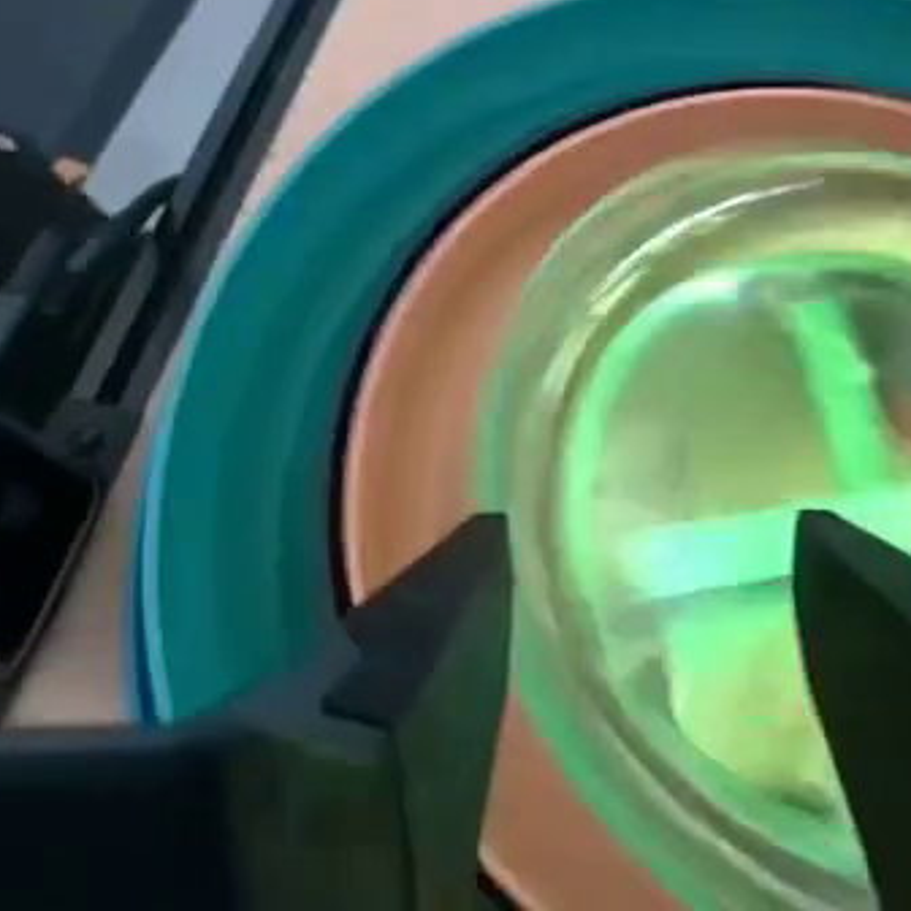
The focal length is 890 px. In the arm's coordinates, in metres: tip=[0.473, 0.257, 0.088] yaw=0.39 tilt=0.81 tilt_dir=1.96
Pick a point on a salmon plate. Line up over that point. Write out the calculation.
Salmon plate: at (408, 399)
Going straight down, the gripper lands at: (637, 634)
Gap right in the image ≈ -0.036 m
Gap up in the image ≈ 0.035 m
Image right, in the arm's axes = (cos(yaw), sin(yaw)) = (cos(0.39), sin(0.39)) = (0.925, 0.380)
Image up, in the arm's axes = (-sin(yaw), cos(yaw)) = (-0.380, 0.925)
Move = gap right · image right + gap up · image up = -0.036 · (0.925, 0.380) + 0.035 · (-0.380, 0.925) = (-0.047, 0.019) m
Target = tip + move = (0.473, 0.257) + (-0.047, 0.019) = (0.426, 0.276) m
Distance to move = √((-0.047)² + 0.019²) = 0.051 m
Lined up before moving (within 0.02 m)? 0.051 ≥ 0.02, so no
